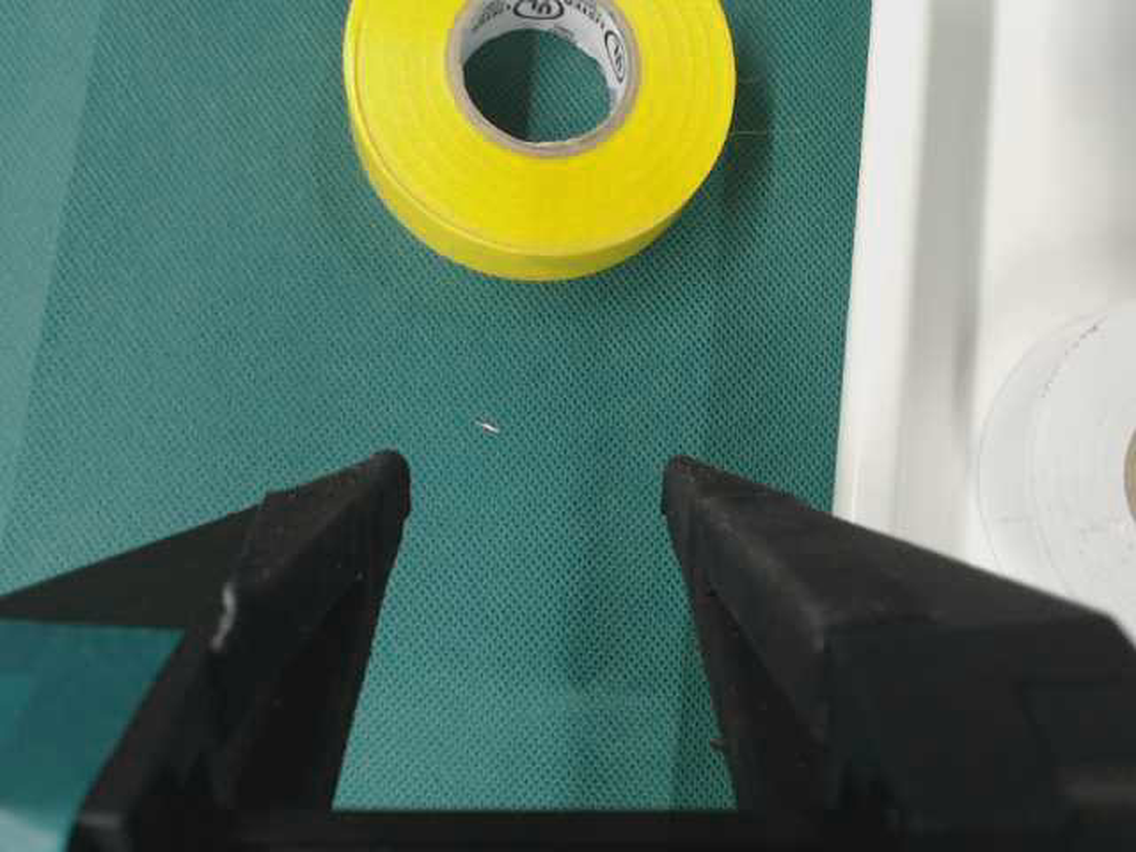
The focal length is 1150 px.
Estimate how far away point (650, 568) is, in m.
0.225
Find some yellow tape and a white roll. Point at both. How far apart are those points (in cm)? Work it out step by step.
Yellow tape: pixel (510, 208), depth ≈ 21.1 cm
White roll: pixel (1058, 442), depth ≈ 21.6 cm
Difference in the image plane ≈ 11.1 cm
Depth difference = 21.6 - 21.1 = 0.5 cm
Distance = √(difference in the image plane² + depth difference²) = √(11.1² + 0.5²) = 11.1 cm
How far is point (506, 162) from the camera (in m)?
0.212
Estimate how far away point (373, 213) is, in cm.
22.7
